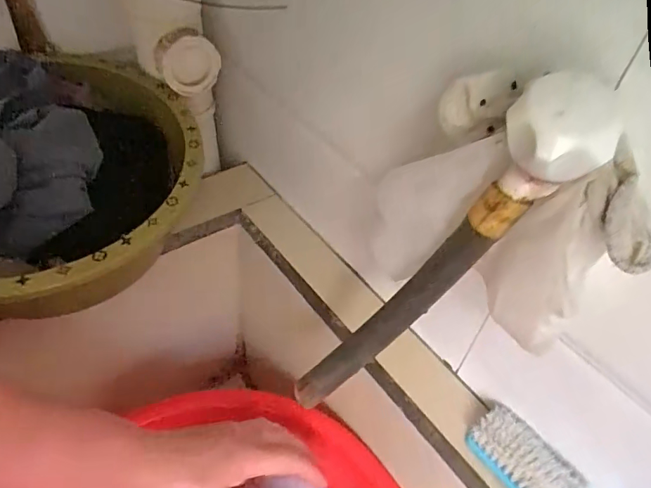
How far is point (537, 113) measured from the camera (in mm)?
196

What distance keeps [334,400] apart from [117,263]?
270 millimetres

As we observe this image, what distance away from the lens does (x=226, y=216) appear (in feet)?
1.849

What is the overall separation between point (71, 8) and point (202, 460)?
54.1 cm

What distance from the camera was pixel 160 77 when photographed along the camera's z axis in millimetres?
515

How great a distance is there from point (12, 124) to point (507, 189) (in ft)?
1.304

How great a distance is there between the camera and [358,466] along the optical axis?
45.6 centimetres

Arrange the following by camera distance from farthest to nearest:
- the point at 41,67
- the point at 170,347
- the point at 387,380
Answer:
the point at 170,347, the point at 41,67, the point at 387,380

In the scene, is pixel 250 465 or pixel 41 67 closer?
pixel 250 465

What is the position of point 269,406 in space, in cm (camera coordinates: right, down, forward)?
(-5.8, 16.8, 48.8)

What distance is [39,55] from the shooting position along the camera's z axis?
1.620 feet

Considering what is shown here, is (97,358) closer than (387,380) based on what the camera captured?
No

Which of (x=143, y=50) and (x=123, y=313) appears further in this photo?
(x=143, y=50)

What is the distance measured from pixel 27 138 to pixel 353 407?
1.304ft

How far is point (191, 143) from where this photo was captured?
0.466m

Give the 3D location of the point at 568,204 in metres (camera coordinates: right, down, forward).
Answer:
(0.120, -0.020, 0.234)

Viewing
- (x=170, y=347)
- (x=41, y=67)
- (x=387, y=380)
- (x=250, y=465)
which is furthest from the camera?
(x=170, y=347)

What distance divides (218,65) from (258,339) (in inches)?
12.70

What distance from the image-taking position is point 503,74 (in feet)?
0.811

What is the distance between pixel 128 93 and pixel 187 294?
22.8cm

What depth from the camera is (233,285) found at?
0.556 metres

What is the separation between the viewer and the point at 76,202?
39.8 centimetres

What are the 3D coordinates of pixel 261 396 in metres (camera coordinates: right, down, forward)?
(-0.067, 0.160, 0.493)
